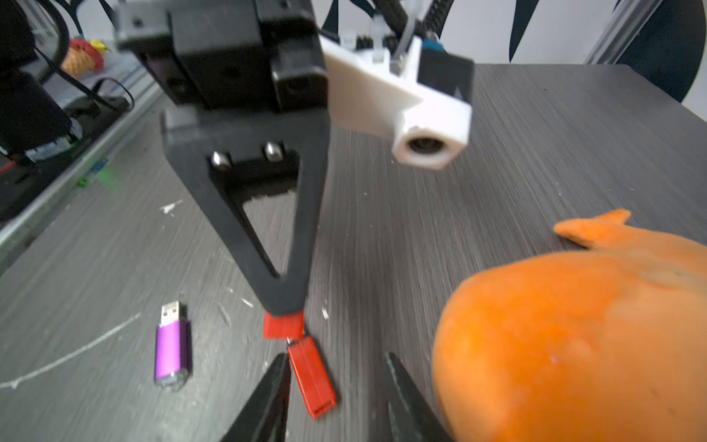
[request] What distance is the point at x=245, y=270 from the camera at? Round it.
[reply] Maybe 0.10 m.
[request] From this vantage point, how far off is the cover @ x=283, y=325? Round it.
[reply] I'd estimate 0.11 m.
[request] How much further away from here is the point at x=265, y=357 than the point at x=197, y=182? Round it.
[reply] 0.06 m more distance.
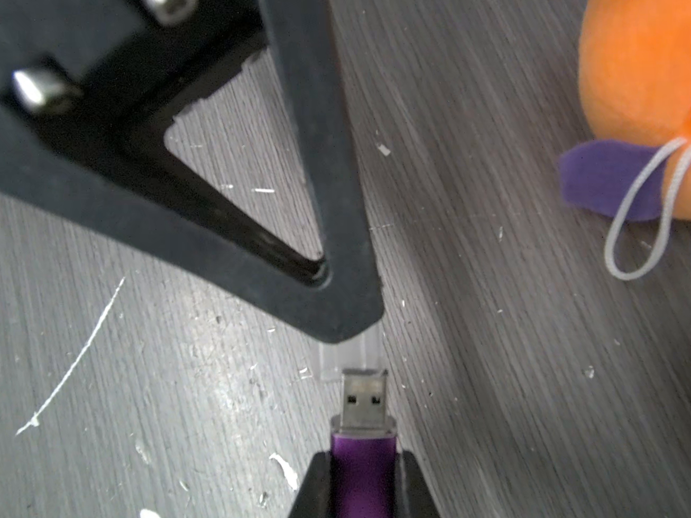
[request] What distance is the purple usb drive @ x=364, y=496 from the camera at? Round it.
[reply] Maybe 0.09 m.
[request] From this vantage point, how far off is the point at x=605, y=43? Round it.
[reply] I'd estimate 0.10 m.
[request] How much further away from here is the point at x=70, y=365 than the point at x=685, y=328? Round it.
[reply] 0.04 m more distance.
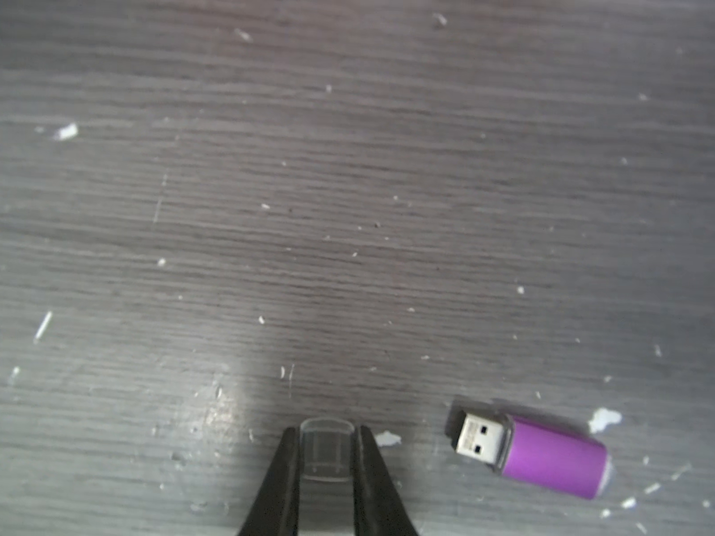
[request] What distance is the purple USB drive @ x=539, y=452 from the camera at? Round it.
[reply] Maybe 0.09 m.
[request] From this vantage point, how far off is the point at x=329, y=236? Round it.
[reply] I'd estimate 0.09 m.
